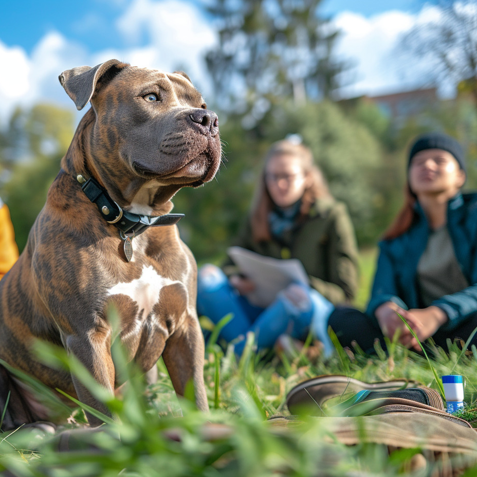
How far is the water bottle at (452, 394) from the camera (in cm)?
164.0
